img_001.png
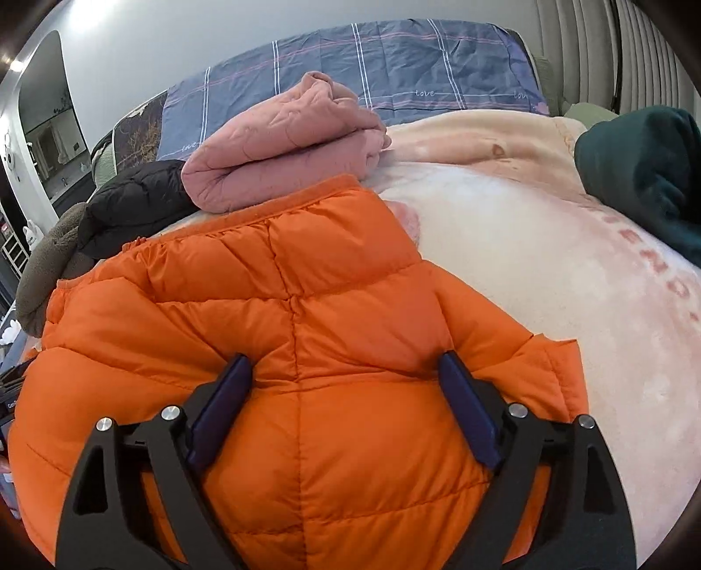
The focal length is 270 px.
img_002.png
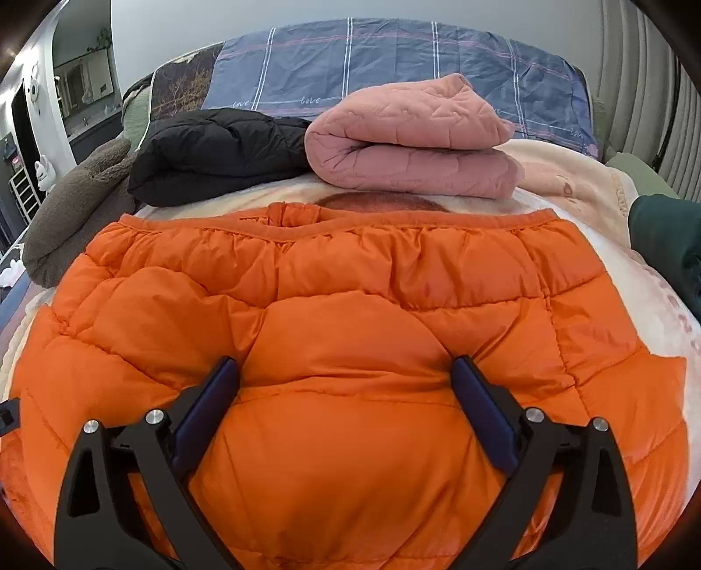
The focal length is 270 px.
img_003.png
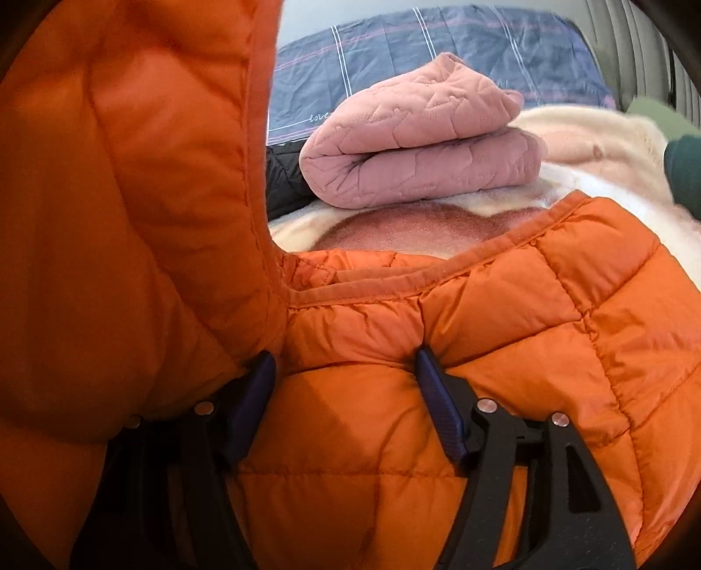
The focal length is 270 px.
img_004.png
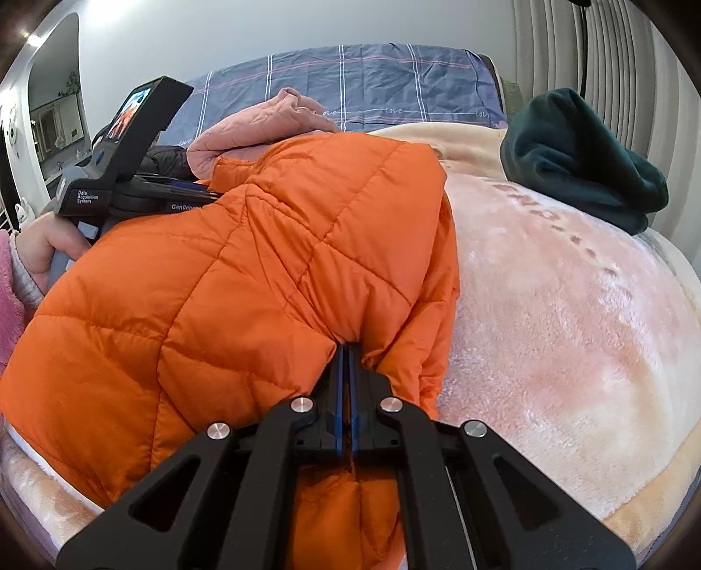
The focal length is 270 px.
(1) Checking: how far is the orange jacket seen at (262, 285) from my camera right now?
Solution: Roughly 10.2 cm.
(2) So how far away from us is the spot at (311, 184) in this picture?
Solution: Roughly 12.1 cm.
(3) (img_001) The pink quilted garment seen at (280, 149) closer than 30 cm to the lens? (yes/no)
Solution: Yes.
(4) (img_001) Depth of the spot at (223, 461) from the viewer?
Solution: Roughly 6.6 cm.
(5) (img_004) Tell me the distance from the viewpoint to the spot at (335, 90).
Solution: Roughly 83.6 cm.
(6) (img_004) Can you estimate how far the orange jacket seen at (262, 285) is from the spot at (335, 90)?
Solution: Roughly 106.1 cm.
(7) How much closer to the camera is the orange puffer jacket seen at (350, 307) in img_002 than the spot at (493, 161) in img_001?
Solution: 26.4 cm.
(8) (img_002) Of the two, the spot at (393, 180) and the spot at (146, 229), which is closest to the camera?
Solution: The spot at (146, 229).
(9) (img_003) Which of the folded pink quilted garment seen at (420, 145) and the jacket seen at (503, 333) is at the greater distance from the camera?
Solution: The folded pink quilted garment.
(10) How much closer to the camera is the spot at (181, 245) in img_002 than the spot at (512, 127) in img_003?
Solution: 4.1 cm.
